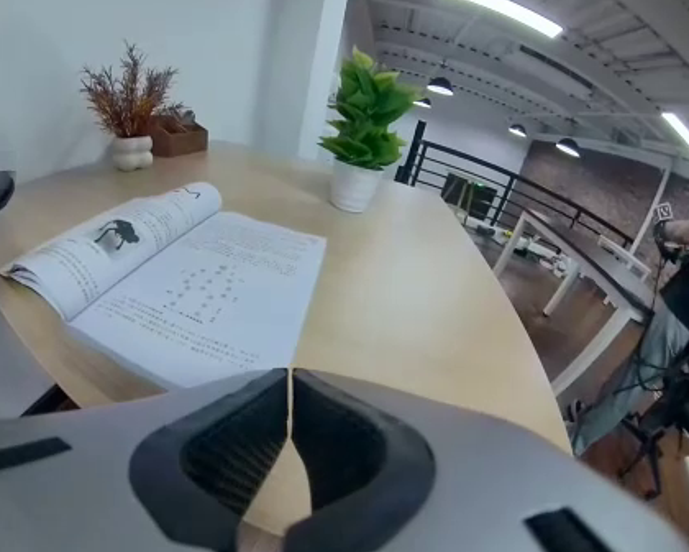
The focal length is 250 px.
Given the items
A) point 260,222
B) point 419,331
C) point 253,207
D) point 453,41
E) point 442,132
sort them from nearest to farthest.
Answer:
1. point 419,331
2. point 260,222
3. point 253,207
4. point 453,41
5. point 442,132

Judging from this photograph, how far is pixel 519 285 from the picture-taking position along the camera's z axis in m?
2.412

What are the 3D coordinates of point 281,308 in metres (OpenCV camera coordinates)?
(-0.056, 0.030, 0.219)

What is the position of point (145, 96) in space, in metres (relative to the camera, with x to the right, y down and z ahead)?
(-0.413, -0.385, 0.339)

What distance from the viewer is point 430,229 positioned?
54.9 cm

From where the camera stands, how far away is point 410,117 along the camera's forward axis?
4.519 meters

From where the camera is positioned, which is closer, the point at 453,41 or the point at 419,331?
the point at 419,331

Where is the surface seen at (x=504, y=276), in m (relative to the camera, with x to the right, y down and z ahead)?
(1.685, 0.037, 2.492)

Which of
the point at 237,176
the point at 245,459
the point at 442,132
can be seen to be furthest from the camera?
the point at 442,132

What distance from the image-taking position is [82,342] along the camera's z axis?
0.408 ft

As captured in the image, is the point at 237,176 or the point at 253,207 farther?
the point at 237,176

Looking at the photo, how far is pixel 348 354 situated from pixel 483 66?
5.379m

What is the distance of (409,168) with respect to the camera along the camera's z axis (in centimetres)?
385.2

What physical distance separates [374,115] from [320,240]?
24.4 cm

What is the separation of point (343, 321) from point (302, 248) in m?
0.115

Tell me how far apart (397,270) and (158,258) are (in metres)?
0.302

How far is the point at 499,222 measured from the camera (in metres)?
3.687

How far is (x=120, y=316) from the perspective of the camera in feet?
0.482

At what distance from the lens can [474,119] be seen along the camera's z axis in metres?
4.181

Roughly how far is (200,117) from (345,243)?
3.011 feet

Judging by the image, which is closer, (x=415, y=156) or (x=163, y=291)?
(x=163, y=291)

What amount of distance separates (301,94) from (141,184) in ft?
3.923

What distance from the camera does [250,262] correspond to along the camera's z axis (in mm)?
257
